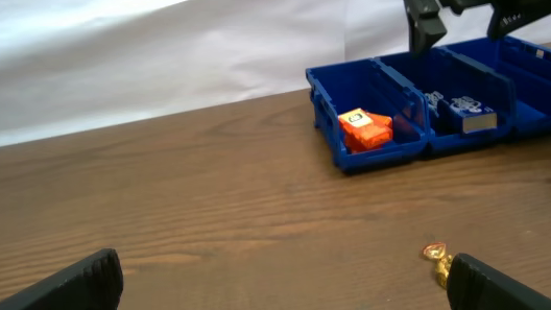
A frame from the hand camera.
Answer this for the image: point <449, 187> closer to the camera than the tray at <535, 100>? Return a boolean.
=> True
Which is farther from the spot the photo was taken from, point <154, 62> or point <509, 237>?
=> point <154, 62>
Distance of point <53, 261> from the lens in centimeters? Leave out the unit.
=> 34.8
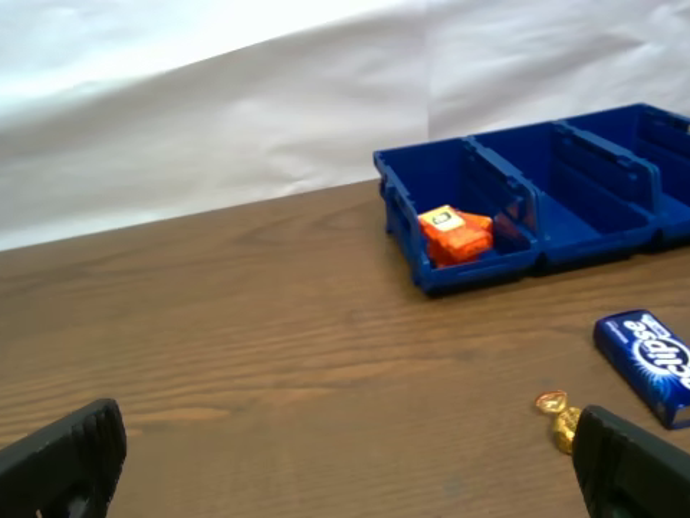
Answer this for the image: point <601, 202> closer to the camera than the white sheet at <148, 87>? Return a boolean.
=> True
Which is farther from the spot the photo was taken from, point <189, 112> or point <236, 433>?
=> point <189, 112>
Distance of point <473, 26> from the lens in centimeters? Leave out the unit.
=> 55.1
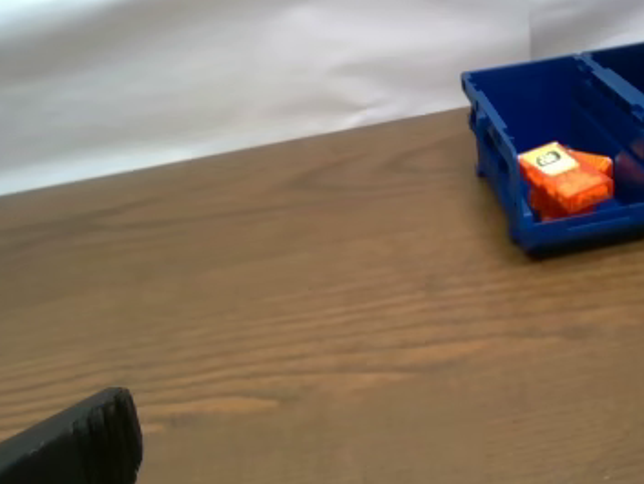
Answer this for the image: the white cloth at <117, 28> closer to the camera than point <425, 419>? Return a boolean.
=> False
Distance of point <212, 462> from the lens in centimeters? Leave out the unit.
=> 31.4
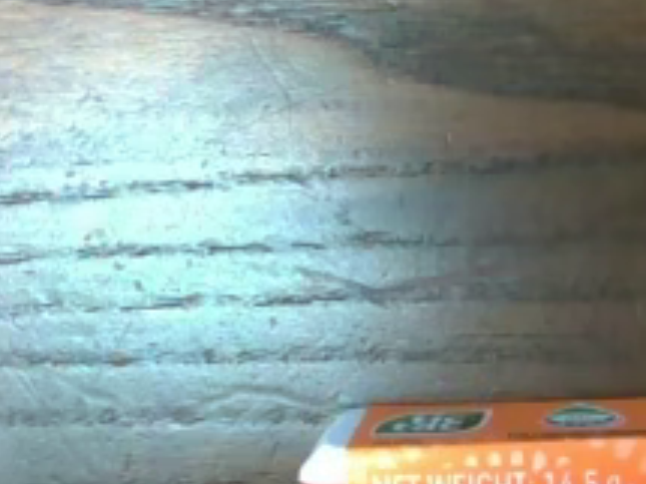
Distance of point <178, 308> from the lens in centimeters? Leave out the unit.
=> 10.2
